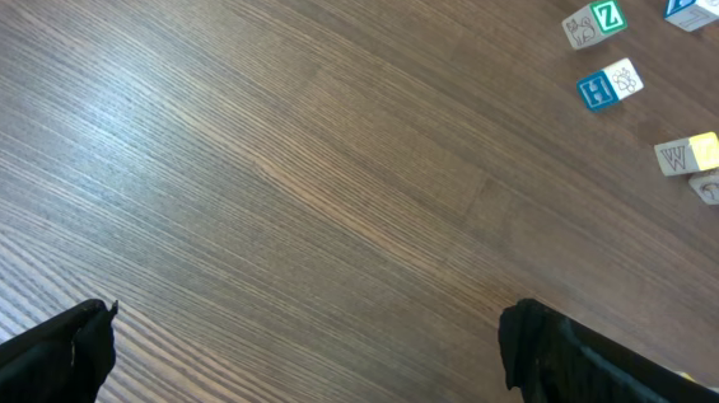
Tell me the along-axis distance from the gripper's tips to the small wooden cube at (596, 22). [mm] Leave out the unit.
307

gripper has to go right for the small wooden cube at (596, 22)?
yes

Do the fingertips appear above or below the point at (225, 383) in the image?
above

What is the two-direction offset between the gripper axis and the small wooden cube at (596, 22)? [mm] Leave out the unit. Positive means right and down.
(246, -35)

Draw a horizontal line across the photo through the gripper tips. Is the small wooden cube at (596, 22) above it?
yes

